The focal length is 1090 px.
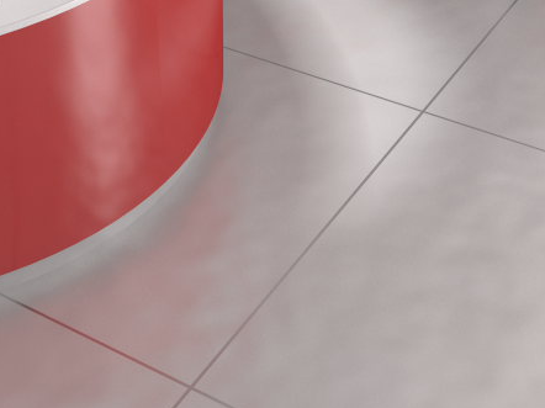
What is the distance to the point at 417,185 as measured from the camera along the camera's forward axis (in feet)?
11.8

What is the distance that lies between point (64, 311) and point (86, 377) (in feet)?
0.87

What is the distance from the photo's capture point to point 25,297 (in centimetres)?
317

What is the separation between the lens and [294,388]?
2.94 metres

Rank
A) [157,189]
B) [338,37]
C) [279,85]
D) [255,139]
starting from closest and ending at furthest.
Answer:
[157,189] → [255,139] → [279,85] → [338,37]

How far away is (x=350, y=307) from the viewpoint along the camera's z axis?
317 cm

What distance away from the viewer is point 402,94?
13.2ft

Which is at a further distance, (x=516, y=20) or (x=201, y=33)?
(x=516, y=20)

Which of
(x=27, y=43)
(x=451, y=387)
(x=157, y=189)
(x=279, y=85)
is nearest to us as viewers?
(x=27, y=43)

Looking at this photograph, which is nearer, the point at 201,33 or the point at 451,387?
the point at 451,387

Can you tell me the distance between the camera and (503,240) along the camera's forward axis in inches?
134

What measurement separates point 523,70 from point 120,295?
1844mm

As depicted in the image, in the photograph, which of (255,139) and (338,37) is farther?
(338,37)

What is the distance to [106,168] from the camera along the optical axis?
3150 mm

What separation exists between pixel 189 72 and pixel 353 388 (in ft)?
3.60

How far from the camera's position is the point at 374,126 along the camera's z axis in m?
3.86

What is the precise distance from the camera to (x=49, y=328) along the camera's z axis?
10.1 ft

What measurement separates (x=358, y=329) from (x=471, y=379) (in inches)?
13.3

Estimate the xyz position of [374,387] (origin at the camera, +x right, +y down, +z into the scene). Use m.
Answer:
(0.27, 0.49, 2.95)

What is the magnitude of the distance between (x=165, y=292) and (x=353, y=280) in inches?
21.8

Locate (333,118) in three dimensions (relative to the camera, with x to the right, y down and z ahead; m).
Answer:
(0.21, -0.30, 3.89)

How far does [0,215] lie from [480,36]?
2177mm

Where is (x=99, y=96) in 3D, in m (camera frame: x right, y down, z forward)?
(-0.48, -0.30, 2.98)
